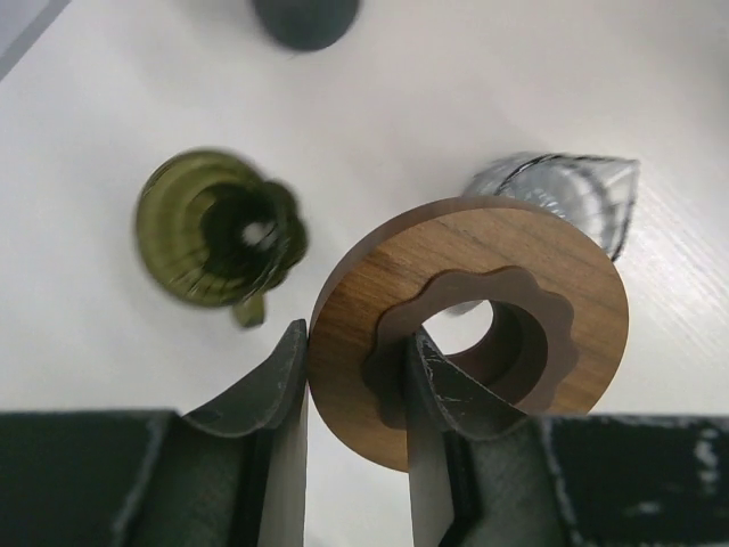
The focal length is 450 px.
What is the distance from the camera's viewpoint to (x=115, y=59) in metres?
0.375

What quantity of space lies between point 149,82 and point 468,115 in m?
0.267

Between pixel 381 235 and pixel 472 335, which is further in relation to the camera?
pixel 472 335

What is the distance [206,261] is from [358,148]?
146 millimetres

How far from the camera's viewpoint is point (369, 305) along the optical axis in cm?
12.2

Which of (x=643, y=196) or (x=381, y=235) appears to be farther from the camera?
(x=643, y=196)

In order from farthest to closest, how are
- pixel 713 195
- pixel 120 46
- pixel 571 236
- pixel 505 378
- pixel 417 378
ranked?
pixel 120 46 → pixel 713 195 → pixel 505 378 → pixel 571 236 → pixel 417 378

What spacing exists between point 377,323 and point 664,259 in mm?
297

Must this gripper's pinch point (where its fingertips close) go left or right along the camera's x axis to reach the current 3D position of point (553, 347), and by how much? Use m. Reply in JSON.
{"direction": "right", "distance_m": 0.056}

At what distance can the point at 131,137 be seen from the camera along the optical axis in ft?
1.239

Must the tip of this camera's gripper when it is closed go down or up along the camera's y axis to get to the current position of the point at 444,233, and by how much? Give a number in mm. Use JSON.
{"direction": "up", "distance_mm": 29}

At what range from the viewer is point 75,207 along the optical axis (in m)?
0.389

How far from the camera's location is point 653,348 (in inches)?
13.04

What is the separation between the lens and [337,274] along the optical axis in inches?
4.99

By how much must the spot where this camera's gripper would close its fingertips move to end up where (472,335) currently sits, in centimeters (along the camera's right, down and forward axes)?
(8.3, 2.8, 20.1)

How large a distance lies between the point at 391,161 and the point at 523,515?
1.110ft

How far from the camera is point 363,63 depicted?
34.8 cm

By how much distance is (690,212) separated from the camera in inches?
12.67

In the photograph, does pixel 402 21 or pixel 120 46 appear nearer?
pixel 402 21

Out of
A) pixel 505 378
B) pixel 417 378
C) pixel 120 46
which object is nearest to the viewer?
pixel 417 378

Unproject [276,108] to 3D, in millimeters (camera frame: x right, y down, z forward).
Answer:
(-75, -136, 359)

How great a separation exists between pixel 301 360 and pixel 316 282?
0.253m

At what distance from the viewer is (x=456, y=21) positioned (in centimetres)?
33.6

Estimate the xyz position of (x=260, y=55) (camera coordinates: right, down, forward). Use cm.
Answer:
(-8.8, -18.0, 35.8)

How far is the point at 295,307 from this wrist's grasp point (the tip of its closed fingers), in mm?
227

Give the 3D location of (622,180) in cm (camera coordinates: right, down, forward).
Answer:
(18.8, -7.1, 32.7)

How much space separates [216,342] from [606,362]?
318mm
